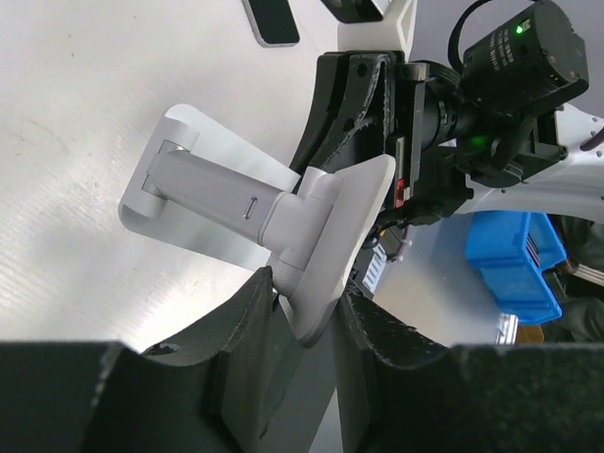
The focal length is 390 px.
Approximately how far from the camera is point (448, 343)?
663 millimetres

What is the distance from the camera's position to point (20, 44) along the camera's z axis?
0.983 feet

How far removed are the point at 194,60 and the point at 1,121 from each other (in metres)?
0.19

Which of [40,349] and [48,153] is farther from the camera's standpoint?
[48,153]

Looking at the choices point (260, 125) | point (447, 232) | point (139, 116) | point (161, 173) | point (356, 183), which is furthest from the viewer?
point (447, 232)

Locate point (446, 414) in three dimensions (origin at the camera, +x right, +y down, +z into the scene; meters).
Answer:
(0.015, 0.019, 0.038)

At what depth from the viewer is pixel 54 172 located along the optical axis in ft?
0.99

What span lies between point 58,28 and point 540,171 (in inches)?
16.93

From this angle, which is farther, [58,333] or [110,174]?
[110,174]

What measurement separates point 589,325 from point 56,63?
3178 mm

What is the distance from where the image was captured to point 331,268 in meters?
0.12

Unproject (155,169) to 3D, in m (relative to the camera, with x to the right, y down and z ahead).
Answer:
(-0.066, -0.026, 0.173)

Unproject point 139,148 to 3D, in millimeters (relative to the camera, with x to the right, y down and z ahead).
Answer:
(-148, -71, 350)

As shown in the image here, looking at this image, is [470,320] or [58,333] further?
[470,320]

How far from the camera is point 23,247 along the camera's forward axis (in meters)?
0.28

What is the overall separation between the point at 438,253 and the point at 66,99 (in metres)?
0.59

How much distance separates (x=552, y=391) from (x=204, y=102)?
41.8cm

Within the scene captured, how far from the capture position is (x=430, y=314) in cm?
63.9

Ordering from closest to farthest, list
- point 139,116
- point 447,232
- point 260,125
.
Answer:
1. point 139,116
2. point 260,125
3. point 447,232

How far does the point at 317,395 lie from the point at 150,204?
0.35 m

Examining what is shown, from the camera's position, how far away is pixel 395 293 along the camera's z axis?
579 millimetres

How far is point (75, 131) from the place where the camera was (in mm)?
316

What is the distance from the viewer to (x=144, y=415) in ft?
0.14
